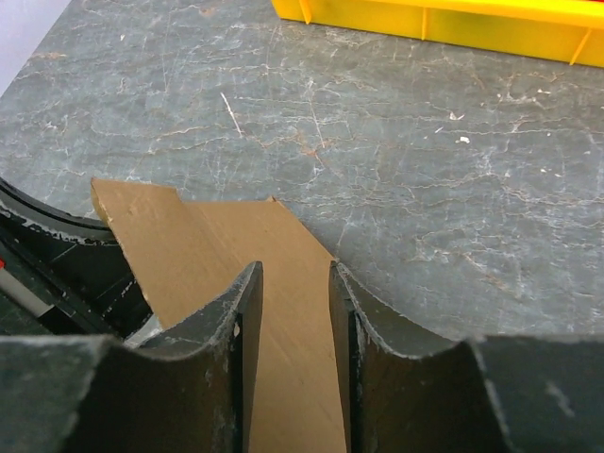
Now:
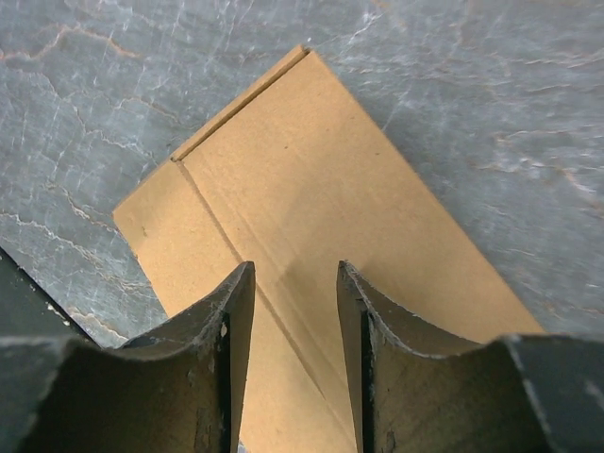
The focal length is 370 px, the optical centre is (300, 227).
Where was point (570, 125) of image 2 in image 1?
[460, 224]
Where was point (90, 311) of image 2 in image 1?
hidden
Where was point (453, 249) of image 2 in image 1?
hidden
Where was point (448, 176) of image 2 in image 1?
[388, 269]
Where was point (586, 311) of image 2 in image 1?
hidden
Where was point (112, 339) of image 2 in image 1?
hidden
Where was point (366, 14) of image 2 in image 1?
[315, 168]
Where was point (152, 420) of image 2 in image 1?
on the gripper
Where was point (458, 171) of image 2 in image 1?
[394, 265]
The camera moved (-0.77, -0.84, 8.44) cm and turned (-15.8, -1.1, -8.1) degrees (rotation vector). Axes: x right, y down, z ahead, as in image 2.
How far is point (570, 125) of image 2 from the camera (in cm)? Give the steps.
Same point in image 1: (460, 224)
Lens distortion: small
Corrected for the turn = (460, 224) rotated by (15.8, 1.1, 8.1) degrees = (480, 144)
Disparity in x = 480 − 570 = -90 px
Pixels from centre = 480 − 300 = 180 px
Depth = (focal length × move right − pixels from centre × move ahead) / disparity = (370 × (-0.77) − 180 × 8.44) / (-90) = (-284.9 − 1519.2) / (-90) = -1804.1 / (-90) = 20.0 cm
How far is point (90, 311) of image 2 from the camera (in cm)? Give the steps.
Same point in image 1: hidden, so can't triangulate
Estimated depth ≈ 25.9 cm
